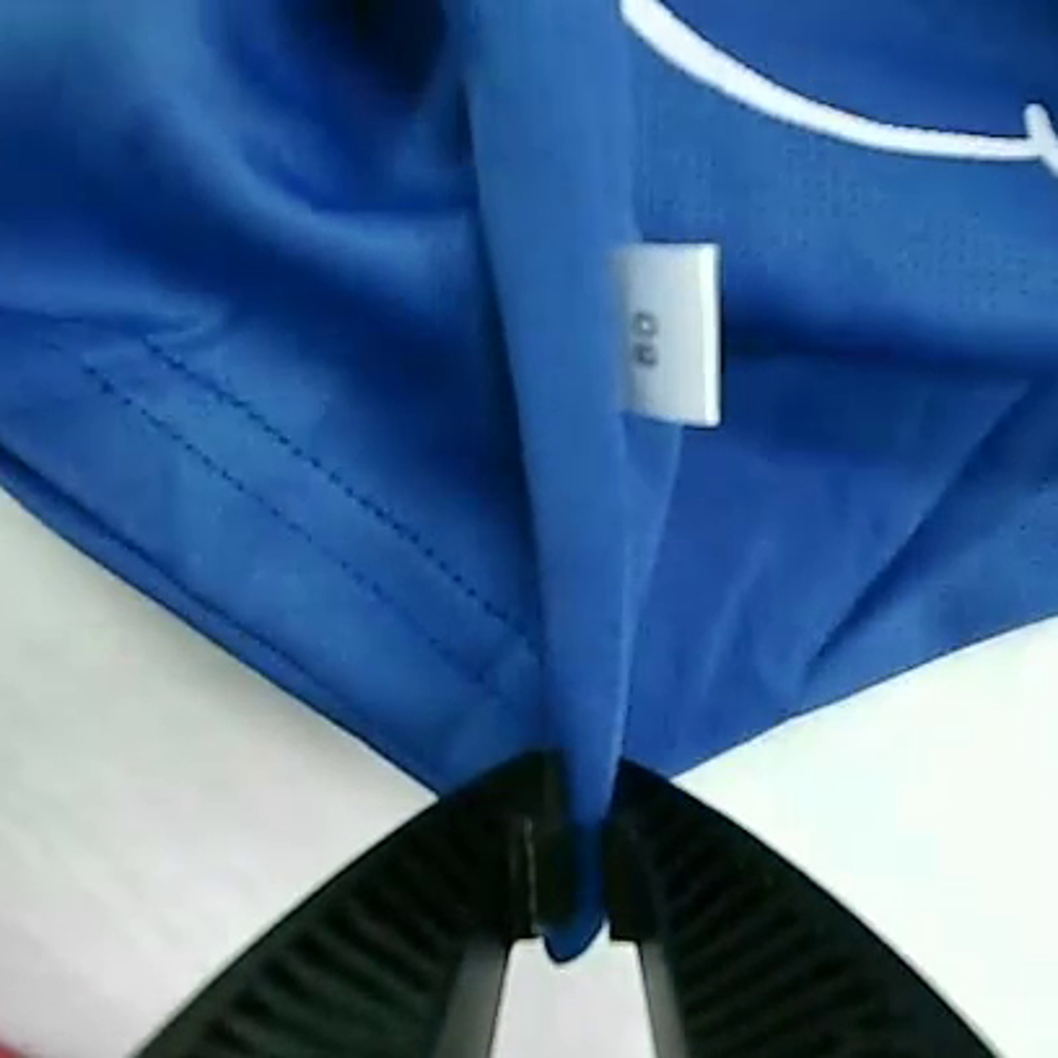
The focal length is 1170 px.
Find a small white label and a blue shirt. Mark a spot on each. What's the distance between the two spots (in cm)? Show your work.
Small white label: at (670, 333), depth ≈ 13.9 cm
Blue shirt: at (851, 493), depth ≈ 15.7 cm
Offset in the image plane ≈ 3.0 cm
Depth offset = 15.7 - 13.9 = 1.8 cm
Distance = √(offset in the image plane² + depth offset²) = √(3.0² + 1.8²) = 3.5 cm
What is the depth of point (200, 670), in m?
0.176
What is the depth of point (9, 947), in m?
0.195
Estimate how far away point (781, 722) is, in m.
0.169
